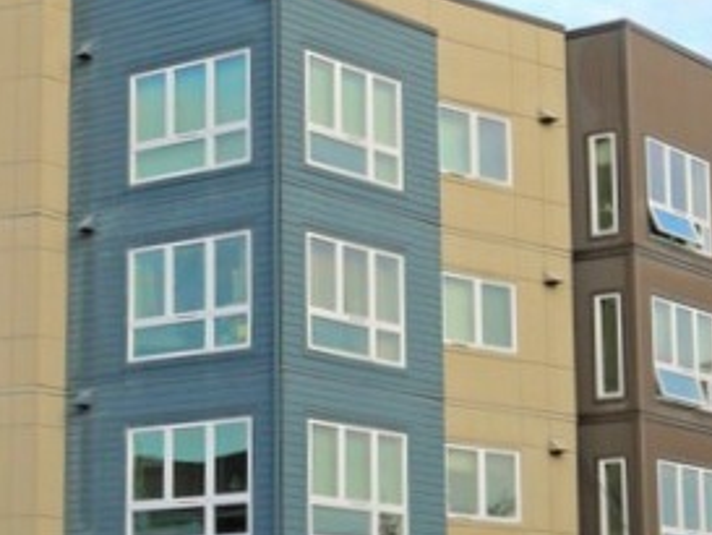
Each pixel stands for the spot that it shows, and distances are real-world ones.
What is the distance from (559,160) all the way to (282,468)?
354 inches

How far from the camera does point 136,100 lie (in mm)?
30375

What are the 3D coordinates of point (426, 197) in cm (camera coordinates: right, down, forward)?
(107, -107, 3145)

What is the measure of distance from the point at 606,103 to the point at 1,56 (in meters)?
10.2

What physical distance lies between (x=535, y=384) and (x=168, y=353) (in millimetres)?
6699

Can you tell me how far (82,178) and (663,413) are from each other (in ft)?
33.8

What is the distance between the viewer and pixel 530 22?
3436cm

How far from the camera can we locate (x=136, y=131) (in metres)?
30.3

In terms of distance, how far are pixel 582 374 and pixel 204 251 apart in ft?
25.2

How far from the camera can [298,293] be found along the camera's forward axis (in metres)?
28.6

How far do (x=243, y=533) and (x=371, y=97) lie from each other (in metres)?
7.09

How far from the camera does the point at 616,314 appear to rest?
111 ft

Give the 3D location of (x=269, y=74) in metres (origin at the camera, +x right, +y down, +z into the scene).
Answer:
(-1.23, -2.75, 29.16)

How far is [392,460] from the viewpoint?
29852 millimetres

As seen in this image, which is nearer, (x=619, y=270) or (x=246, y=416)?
(x=246, y=416)

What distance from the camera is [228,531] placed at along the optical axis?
28058 mm

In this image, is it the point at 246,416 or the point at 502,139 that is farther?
the point at 502,139

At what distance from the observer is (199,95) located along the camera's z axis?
29864 mm

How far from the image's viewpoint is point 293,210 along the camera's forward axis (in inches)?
1135

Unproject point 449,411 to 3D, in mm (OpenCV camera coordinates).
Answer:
(1430, 2199, 31409)
